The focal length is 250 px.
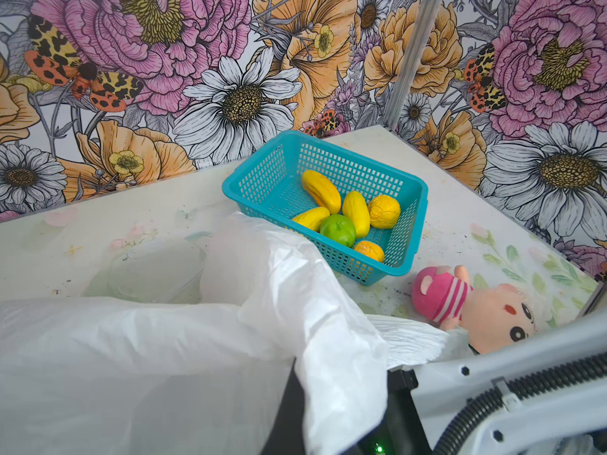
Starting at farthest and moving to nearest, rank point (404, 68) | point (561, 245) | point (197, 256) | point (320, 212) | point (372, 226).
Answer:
point (404, 68), point (561, 245), point (372, 226), point (320, 212), point (197, 256)

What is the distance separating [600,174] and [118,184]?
108.5 cm

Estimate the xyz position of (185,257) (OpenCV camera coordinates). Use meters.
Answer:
(-0.221, 0.052, 0.488)

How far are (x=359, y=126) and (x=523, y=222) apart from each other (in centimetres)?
56.7

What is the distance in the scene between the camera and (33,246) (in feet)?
1.547

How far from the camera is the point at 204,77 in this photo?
0.547 metres

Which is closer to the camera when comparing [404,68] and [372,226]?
[372,226]

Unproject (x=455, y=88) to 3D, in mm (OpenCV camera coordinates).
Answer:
(452, -385, 731)

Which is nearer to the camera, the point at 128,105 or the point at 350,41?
the point at 128,105

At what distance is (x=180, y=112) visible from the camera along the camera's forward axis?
56.7 centimetres

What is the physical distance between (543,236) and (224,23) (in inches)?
36.13

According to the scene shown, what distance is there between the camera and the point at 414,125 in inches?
34.88

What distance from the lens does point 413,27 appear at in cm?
74.6

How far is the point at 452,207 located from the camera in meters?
0.658

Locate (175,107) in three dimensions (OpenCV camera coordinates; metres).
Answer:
(-0.276, -0.244, 0.555)

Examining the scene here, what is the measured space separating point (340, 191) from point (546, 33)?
0.554m

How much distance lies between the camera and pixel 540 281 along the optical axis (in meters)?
0.536

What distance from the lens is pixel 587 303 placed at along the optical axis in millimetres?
512

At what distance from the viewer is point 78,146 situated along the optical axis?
0.513 metres

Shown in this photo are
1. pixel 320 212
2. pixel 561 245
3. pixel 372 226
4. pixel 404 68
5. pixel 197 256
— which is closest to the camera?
pixel 197 256

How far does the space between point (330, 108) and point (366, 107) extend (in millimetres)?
161

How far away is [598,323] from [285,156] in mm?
569
